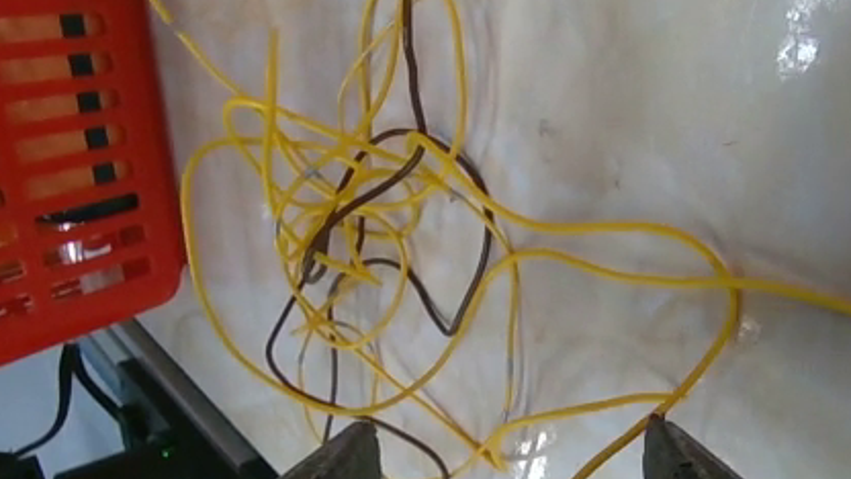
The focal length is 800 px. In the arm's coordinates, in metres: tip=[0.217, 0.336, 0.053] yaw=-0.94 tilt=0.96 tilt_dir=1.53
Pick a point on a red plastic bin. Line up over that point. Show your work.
Red plastic bin: at (31, 234)
Spot straight below the gripper: (654, 380)
Error right in the image ≈ -0.257 m
Error up in the image ≈ -0.002 m
Image right, in the arm's axes = (cos(yaw), sin(yaw)) = (cos(-0.94), sin(-0.94)) = (0.590, -0.808)
Image up, in the arm's axes = (-sin(yaw), cos(yaw)) = (0.808, 0.590)
Move = error right × image right + error up × image up = -0.257 × (0.590, -0.808) + (-0.002) × (0.808, 0.590) = (-0.153, 0.206) m
Goal = tip + move = (0.217, 0.336) + (-0.153, 0.206) = (0.064, 0.542) m
Length of the move = √((-0.153)² + 0.206²) = 0.257 m
Already lined up (within 0.02 m)? 0.257 ≥ 0.02, so no
